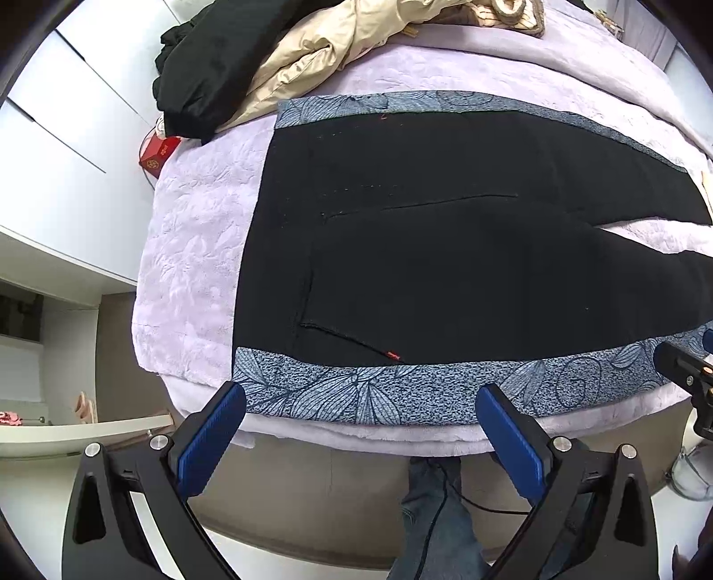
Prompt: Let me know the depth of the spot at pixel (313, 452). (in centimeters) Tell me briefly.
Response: Maybe 75.9 cm.

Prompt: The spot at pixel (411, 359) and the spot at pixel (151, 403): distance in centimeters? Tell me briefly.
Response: Roughly 118.3 cm in a straight line.

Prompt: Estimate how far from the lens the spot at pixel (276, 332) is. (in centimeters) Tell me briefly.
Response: Roughly 21.4 cm from the viewpoint.

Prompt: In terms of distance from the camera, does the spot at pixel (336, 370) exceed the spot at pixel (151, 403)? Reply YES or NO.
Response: NO

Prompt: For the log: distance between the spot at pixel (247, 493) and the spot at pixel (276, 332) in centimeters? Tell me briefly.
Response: They're about 90.3 cm apart.

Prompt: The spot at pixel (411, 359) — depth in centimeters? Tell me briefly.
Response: 19.4 cm.

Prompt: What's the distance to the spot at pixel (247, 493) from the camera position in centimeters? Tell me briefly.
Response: It's roughly 74.4 cm from the lens.

